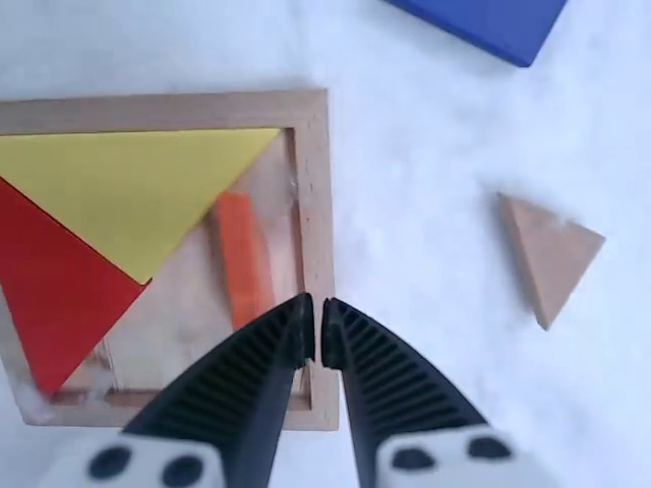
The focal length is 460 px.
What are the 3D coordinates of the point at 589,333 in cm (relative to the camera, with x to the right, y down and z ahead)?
(9.8, 3.5, 16.9)

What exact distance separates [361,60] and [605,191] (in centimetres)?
9.0

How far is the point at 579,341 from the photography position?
17.1cm

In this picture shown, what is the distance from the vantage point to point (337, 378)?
0.173 metres

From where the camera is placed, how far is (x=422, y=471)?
71 millimetres

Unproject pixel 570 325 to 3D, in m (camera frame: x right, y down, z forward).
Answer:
(0.091, 0.032, 0.168)

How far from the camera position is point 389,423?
0.275ft

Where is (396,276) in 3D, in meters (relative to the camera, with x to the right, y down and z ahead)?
(0.028, 0.014, 0.167)

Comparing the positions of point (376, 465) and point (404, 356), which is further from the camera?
point (404, 356)

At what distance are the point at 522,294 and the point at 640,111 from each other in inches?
2.70

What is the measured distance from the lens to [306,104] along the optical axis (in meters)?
0.133

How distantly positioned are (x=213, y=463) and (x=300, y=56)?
0.115 m

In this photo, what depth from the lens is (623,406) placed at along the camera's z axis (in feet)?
0.592

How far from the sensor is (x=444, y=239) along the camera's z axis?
16.0cm

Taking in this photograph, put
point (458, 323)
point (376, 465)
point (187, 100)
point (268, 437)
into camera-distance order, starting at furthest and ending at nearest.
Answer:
point (458, 323) > point (187, 100) > point (268, 437) > point (376, 465)

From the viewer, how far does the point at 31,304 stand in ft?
0.538

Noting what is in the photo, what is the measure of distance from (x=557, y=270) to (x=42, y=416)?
0.198m

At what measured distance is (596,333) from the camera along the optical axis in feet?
0.555

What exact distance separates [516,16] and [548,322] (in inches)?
3.69

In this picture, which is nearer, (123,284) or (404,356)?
(404,356)

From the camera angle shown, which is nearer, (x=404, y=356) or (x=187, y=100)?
(x=404, y=356)

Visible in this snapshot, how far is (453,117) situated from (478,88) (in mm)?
11

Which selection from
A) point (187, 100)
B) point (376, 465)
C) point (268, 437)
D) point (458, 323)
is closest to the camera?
point (376, 465)
